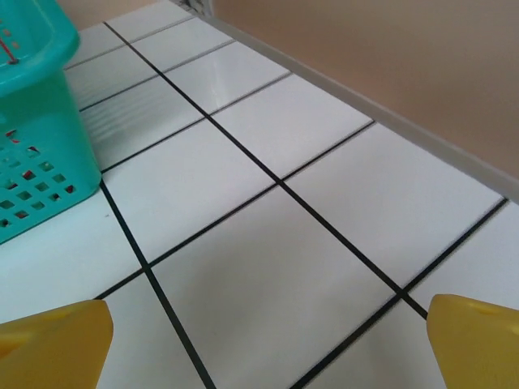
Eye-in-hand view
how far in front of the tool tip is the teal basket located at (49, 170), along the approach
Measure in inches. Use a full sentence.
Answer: The remaining forward travel before the fingers are even with the teal basket located at (49, 170) is 4.3 inches.
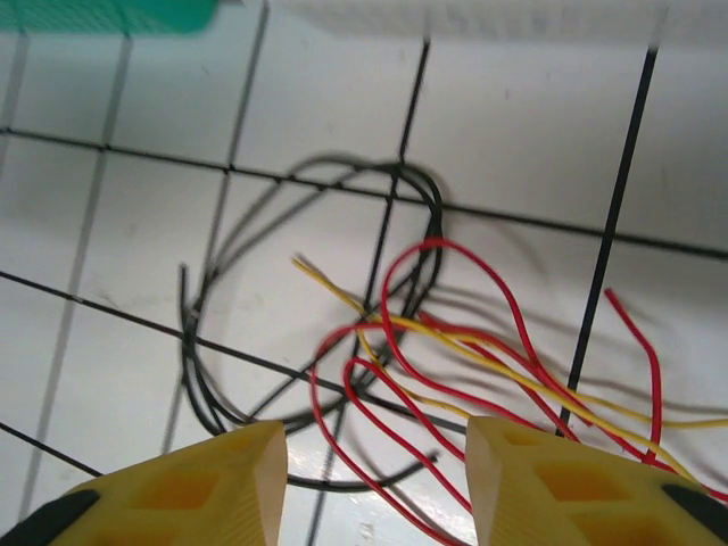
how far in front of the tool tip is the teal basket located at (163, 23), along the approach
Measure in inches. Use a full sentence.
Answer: The remaining forward travel before the fingers are even with the teal basket located at (163, 23) is 8.4 inches.
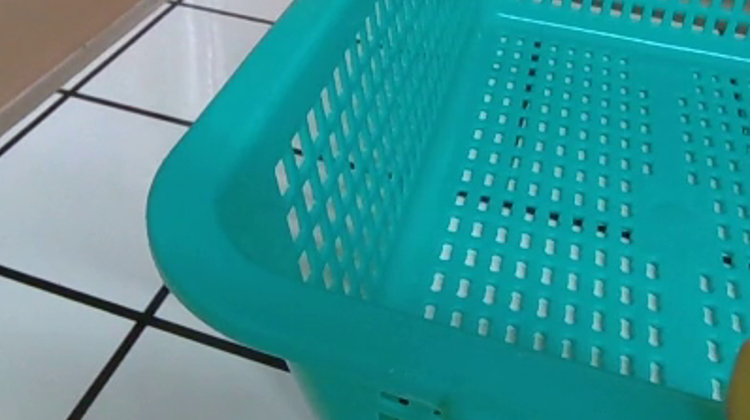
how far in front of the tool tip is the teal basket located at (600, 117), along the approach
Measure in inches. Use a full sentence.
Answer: The remaining forward travel before the fingers are even with the teal basket located at (600, 117) is 9.3 inches.
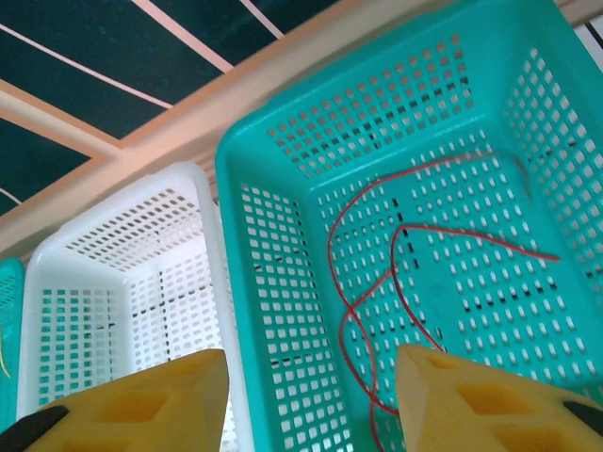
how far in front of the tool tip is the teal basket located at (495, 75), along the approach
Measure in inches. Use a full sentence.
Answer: The remaining forward travel before the fingers are even with the teal basket located at (495, 75) is 9.6 inches.
